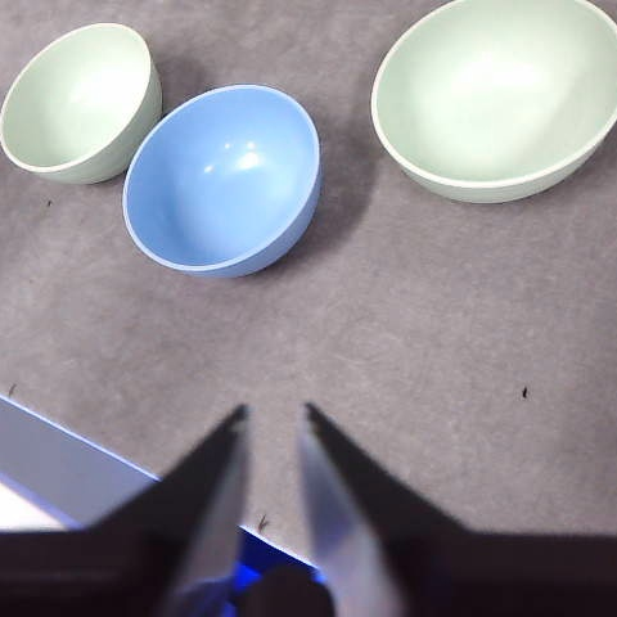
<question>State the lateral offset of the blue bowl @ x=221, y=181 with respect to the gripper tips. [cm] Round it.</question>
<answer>Left by 4 cm.</answer>
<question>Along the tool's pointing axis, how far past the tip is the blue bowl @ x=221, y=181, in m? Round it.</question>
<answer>About 0.32 m.</answer>
